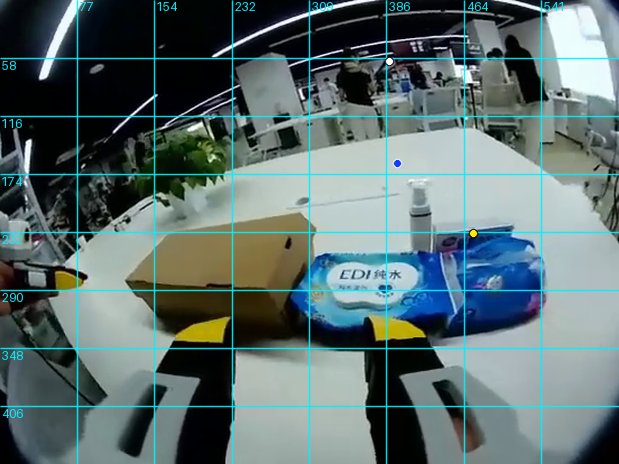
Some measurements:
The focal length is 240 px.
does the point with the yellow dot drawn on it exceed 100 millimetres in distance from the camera yes
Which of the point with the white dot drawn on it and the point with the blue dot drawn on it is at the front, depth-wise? It's the point with the blue dot drawn on it.
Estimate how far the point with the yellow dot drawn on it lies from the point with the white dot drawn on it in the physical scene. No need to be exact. roughly 5886 millimetres
